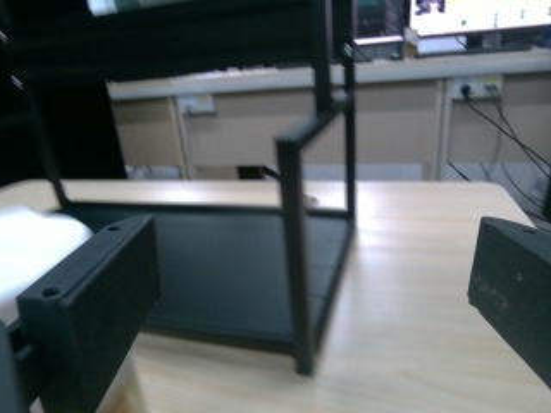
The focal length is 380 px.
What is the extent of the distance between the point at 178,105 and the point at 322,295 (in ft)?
5.805

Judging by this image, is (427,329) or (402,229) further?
(402,229)

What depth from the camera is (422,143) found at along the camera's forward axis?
1478 millimetres

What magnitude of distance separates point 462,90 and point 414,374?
4.648 feet

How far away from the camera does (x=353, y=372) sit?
192 millimetres

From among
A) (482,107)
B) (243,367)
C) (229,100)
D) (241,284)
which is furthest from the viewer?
(229,100)

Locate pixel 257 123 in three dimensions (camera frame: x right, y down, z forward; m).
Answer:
(-0.083, -0.384, 1.732)

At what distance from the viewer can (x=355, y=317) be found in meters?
0.234

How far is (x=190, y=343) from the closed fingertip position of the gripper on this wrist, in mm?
148

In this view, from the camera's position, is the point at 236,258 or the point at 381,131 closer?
the point at 236,258

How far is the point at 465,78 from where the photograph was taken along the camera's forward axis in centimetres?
134.2

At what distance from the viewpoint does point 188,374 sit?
201 millimetres

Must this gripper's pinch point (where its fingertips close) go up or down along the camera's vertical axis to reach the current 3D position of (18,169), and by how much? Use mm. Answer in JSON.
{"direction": "up", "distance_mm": 138}

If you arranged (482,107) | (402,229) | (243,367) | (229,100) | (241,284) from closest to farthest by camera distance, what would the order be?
1. (243,367)
2. (241,284)
3. (402,229)
4. (482,107)
5. (229,100)

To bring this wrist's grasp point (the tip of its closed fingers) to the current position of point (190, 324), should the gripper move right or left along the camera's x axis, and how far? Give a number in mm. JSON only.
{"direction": "left", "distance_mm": 64}

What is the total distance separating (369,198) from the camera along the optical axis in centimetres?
42.9

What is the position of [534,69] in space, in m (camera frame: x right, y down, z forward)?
(0.870, -0.460, 1.236)

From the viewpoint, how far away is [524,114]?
1319 millimetres

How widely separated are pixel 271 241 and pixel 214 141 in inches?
62.86

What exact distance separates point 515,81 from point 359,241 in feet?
4.330

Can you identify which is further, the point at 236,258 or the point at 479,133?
the point at 479,133

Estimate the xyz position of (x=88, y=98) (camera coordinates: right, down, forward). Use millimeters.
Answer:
(-718, -414, 1450)

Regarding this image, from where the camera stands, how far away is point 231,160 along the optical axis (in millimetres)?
1860

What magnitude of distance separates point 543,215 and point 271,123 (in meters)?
1.100

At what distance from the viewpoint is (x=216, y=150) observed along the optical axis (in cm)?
187.7

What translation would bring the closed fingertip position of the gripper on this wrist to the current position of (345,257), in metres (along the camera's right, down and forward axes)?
(0.046, 0.035, 0.193)

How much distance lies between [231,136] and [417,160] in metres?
0.855
